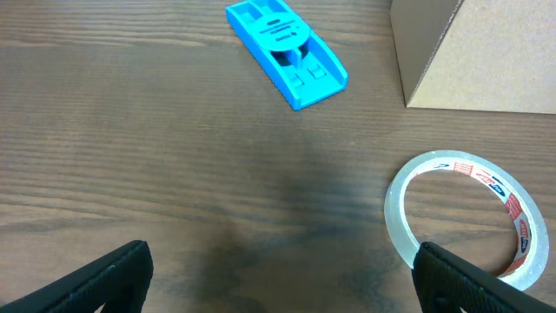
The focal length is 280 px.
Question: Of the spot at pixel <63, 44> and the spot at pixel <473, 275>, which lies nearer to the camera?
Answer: spot at pixel <473, 275>

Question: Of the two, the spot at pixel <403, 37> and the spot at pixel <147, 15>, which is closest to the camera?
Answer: spot at pixel <403, 37>

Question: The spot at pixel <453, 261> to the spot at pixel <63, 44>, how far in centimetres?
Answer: 37.7

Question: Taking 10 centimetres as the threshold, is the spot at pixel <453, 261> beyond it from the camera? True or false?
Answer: False.

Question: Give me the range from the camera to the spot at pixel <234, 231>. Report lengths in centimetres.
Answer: 18.5

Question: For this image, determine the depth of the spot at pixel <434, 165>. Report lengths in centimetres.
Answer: 19.9

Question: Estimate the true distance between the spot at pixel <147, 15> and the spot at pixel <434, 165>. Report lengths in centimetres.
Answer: 32.7

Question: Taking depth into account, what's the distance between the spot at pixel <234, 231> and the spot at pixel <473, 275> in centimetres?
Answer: 14.0

